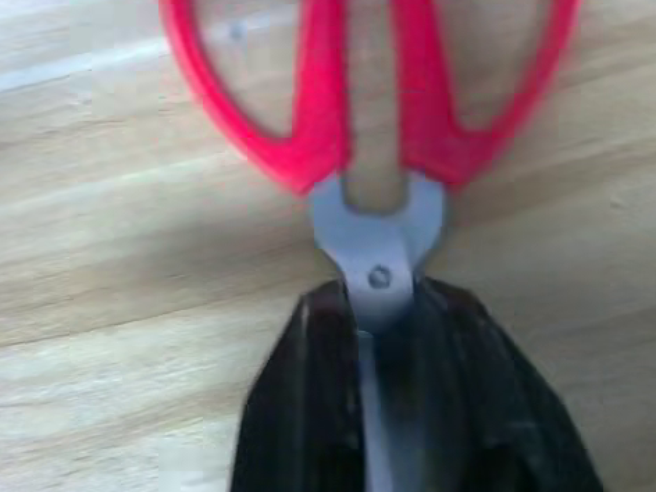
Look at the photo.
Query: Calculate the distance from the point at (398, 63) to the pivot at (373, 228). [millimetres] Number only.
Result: 35
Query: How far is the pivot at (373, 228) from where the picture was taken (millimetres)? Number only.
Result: 102
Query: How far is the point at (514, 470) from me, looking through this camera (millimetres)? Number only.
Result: 65
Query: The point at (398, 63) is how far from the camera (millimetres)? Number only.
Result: 110
